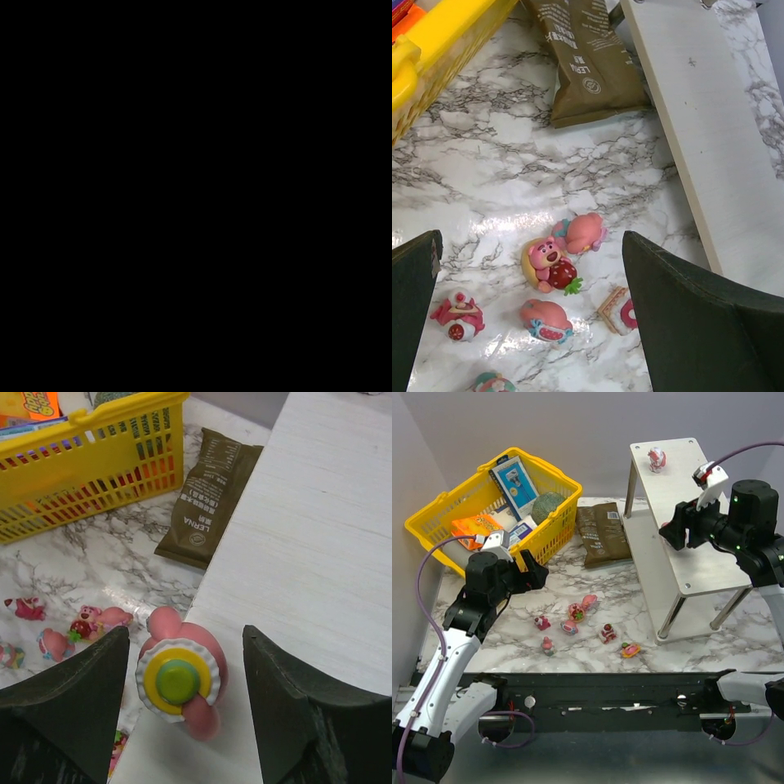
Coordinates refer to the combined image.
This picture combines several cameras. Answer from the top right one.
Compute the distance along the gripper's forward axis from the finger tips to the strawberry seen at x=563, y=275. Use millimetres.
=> 74 mm
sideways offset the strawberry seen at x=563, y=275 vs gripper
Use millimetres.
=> right: 26 mm
